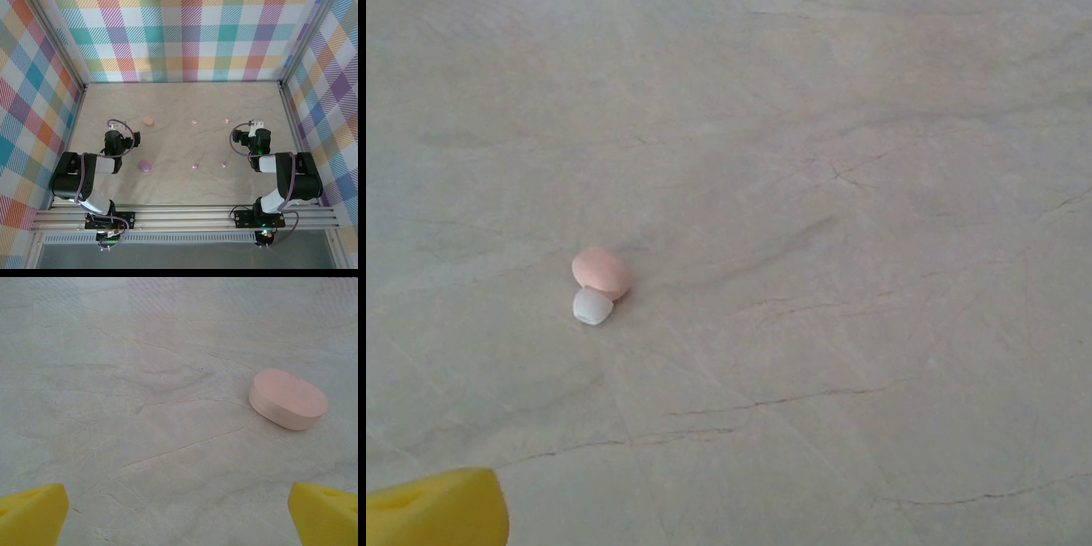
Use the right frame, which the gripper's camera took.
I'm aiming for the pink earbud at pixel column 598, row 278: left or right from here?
left

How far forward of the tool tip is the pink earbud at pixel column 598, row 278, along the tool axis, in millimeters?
108 mm

